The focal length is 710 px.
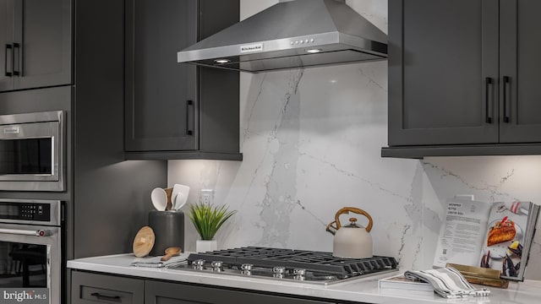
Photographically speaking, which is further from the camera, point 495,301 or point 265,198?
point 265,198

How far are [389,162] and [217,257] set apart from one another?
856 millimetres

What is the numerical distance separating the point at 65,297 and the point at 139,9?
1.48 m

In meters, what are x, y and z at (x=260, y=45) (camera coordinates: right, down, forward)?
(-0.04, -0.44, 2.92)

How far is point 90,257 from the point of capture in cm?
344

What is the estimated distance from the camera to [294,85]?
3.40 metres

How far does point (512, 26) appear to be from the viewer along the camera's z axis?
96.4 inches

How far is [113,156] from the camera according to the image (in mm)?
3584

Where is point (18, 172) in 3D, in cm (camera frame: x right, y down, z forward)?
(-129, 11, 360)

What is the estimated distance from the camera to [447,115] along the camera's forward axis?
2.58 metres

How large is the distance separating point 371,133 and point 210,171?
39.1 inches

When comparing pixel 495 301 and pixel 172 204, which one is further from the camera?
pixel 172 204

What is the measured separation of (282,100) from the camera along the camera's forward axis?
11.3 feet

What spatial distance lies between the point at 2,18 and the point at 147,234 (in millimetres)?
1386

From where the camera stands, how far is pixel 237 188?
362cm

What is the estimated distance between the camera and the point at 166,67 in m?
3.50

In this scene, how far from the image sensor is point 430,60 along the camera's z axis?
2.63 metres

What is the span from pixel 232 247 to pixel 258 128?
2.05ft

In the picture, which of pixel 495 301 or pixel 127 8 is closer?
pixel 495 301

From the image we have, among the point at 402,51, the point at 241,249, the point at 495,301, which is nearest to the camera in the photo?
the point at 495,301

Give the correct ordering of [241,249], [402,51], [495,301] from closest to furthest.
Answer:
[495,301]
[402,51]
[241,249]

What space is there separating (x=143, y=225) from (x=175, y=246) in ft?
0.90

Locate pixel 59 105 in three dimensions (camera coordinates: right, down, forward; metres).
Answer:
(-1.03, -0.22, 3.45)
